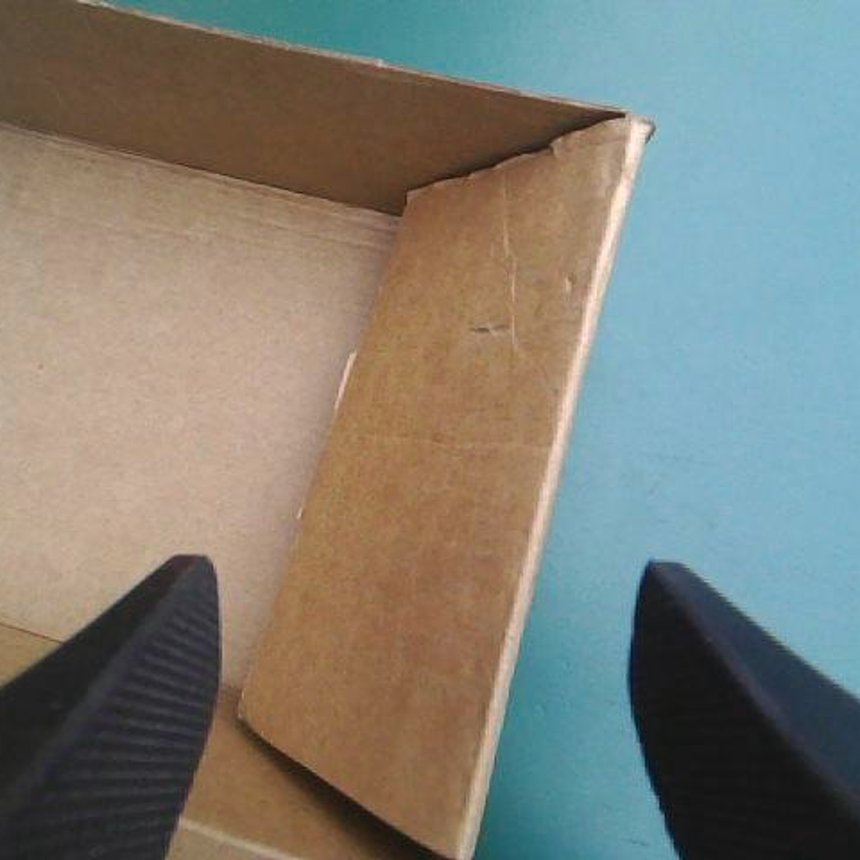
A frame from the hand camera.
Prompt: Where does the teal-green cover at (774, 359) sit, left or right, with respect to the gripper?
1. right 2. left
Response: 1

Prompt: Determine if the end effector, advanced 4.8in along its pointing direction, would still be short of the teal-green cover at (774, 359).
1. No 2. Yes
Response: 2

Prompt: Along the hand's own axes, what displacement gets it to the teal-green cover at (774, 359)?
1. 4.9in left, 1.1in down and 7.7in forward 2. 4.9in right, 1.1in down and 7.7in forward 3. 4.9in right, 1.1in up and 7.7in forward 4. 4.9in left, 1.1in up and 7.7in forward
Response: 2

